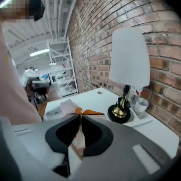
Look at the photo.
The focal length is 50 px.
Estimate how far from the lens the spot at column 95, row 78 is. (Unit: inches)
About 28 in.

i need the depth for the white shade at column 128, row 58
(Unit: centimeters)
About 12 cm.

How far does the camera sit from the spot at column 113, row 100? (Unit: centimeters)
About 41 cm.

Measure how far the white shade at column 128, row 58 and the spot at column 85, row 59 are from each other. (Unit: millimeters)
About 772 mm.

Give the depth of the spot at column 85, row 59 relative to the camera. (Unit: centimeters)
About 76 cm.

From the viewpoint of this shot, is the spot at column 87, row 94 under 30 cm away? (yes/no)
No.

